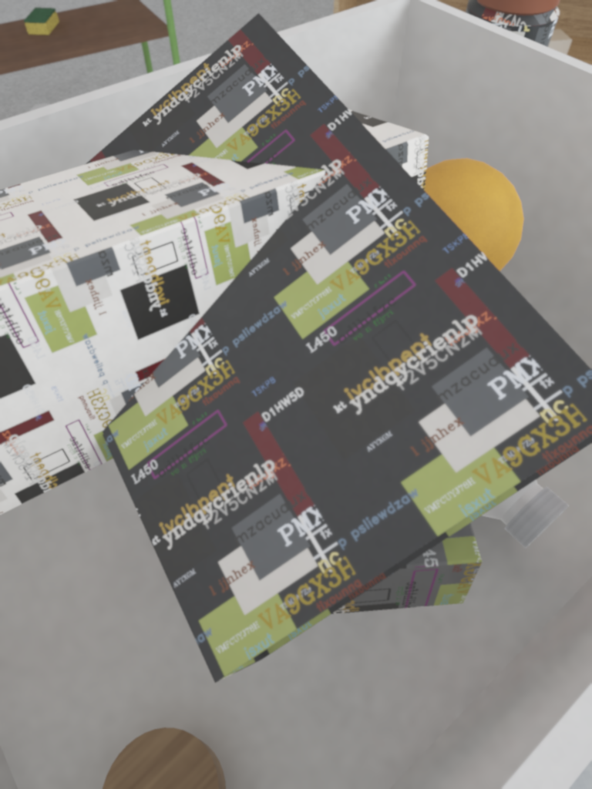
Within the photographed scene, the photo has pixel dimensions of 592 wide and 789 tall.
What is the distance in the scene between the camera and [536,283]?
36.4 cm

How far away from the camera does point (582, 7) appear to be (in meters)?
1.586

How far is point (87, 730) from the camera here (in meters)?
0.252

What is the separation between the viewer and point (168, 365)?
181 mm

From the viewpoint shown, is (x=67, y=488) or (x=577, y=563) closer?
(x=577, y=563)

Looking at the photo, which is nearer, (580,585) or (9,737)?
(9,737)

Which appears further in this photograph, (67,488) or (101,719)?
(67,488)

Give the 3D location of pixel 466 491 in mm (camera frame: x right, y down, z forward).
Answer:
(43, 25, 140)

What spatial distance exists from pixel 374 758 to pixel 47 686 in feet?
0.507

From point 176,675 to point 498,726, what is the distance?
16.2 cm

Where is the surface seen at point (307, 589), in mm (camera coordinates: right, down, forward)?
(3, 52, 148)

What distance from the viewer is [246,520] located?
15.9cm

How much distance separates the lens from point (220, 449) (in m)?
0.167

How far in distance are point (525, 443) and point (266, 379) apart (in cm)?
7.4

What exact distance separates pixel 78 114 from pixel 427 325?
0.203 meters

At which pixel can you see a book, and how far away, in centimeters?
[329,373], 16.1 centimeters

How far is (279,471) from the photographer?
0.159 meters

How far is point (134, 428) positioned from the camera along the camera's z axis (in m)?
0.179
